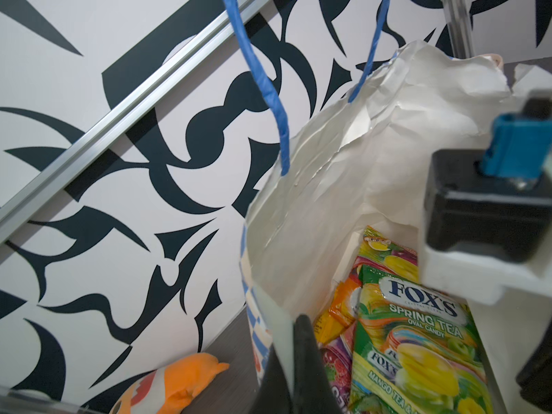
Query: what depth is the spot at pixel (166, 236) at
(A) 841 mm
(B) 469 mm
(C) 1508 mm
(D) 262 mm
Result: (B)
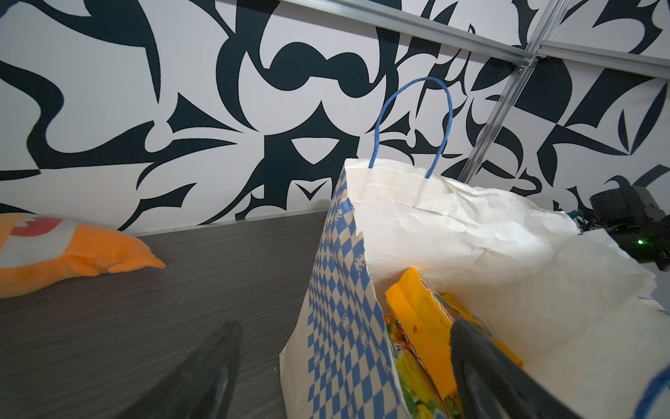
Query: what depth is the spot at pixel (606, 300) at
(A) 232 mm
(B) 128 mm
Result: (A)
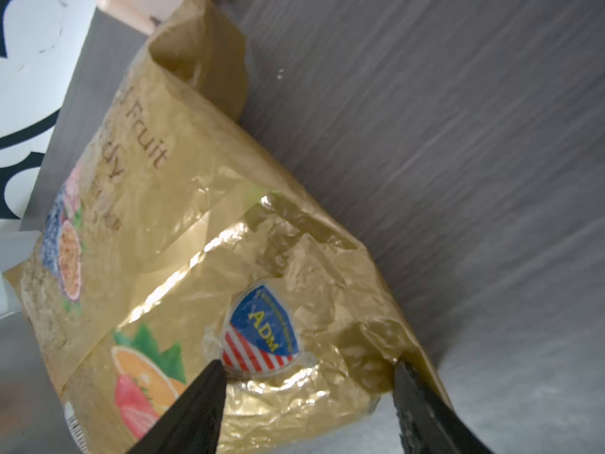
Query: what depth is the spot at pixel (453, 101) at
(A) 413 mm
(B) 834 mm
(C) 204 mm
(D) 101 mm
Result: (D)
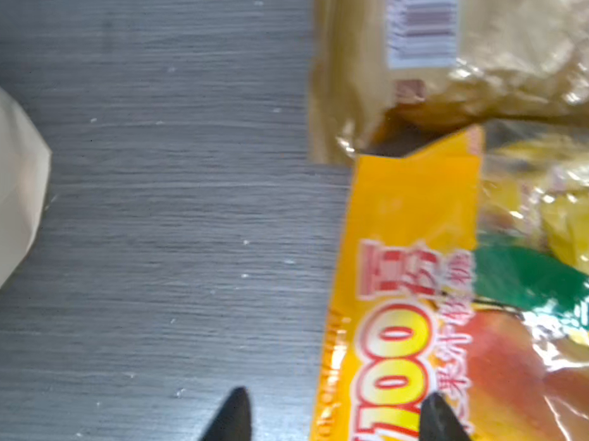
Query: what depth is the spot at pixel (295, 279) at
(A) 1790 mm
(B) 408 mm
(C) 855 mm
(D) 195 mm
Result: (D)
